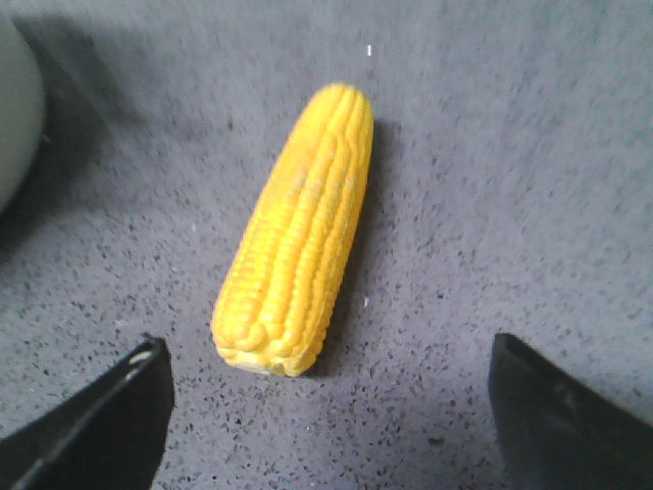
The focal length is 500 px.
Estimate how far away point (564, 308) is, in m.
0.24
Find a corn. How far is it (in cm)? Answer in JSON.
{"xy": [284, 278], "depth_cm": 20.0}
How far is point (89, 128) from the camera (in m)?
0.32
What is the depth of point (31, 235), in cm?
28.3
